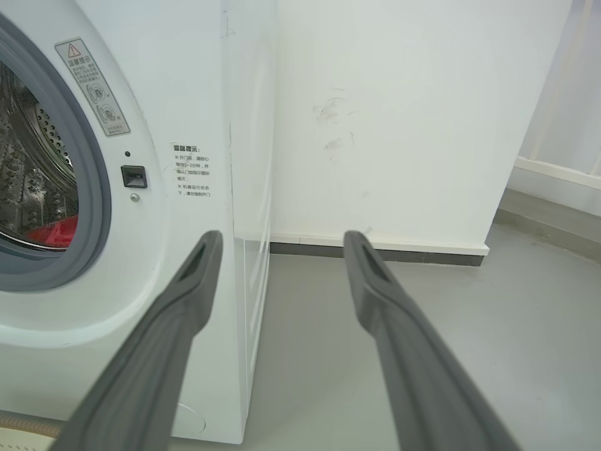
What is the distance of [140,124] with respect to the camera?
26.4cm

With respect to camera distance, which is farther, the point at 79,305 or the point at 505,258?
the point at 505,258

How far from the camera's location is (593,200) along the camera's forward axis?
1.32 metres

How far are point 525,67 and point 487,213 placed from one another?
1.283 feet

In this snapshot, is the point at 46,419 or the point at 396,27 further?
the point at 396,27

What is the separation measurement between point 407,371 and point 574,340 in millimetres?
1021

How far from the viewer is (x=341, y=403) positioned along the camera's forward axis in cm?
60.6

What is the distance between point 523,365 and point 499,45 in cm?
75.1

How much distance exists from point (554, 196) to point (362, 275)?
1702 millimetres

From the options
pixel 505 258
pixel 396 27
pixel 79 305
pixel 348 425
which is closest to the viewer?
pixel 79 305

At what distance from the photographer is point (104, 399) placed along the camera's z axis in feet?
0.18

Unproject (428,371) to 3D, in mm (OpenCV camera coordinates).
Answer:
(27, 31, 68)

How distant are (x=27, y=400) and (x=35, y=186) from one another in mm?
430

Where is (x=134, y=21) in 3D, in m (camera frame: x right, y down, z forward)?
(-0.120, -0.148, 0.210)

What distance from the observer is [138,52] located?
0.722ft

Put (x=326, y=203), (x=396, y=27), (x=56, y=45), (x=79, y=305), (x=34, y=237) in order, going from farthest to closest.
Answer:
1. (x=326, y=203)
2. (x=396, y=27)
3. (x=34, y=237)
4. (x=79, y=305)
5. (x=56, y=45)

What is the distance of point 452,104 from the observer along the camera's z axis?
0.81 metres

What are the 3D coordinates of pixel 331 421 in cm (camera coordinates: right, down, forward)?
(5.6, 36.3, 57.2)

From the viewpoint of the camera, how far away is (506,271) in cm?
103.5

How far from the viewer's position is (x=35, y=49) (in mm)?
234

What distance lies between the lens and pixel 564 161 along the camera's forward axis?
4.323ft

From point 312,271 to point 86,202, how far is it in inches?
28.78
